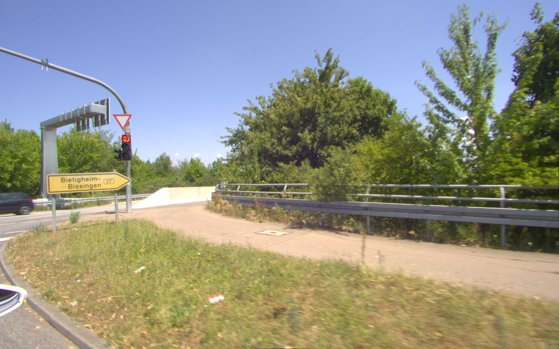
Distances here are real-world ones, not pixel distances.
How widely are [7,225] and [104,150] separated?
89.7 feet

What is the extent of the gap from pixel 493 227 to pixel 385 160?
270cm

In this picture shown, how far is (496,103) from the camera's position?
5.31 metres

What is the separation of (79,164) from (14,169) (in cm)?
681

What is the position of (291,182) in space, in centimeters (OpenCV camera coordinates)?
(41, 10, 1032)

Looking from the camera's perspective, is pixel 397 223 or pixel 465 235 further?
pixel 397 223

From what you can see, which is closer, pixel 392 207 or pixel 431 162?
pixel 392 207

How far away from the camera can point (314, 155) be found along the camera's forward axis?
1408 centimetres

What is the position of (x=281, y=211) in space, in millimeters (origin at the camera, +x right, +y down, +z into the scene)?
(39, 897, 8485)

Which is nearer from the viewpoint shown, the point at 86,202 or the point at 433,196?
the point at 433,196

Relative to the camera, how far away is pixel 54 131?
27.9 metres

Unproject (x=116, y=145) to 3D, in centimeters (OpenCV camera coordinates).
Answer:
(-2109, -429, 3698)

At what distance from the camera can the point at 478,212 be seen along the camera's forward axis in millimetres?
5744

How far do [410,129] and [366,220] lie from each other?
284 cm

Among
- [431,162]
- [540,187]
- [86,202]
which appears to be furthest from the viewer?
[86,202]

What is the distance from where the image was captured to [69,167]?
33331mm

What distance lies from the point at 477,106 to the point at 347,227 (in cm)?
408

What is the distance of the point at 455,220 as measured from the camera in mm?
5937

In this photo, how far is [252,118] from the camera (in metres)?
14.0

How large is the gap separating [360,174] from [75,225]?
8542 mm

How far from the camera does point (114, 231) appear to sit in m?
6.50

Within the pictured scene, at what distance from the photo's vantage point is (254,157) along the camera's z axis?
1354 cm

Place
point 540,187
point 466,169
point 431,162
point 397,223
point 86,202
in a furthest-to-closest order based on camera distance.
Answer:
point 86,202 → point 397,223 → point 431,162 → point 466,169 → point 540,187
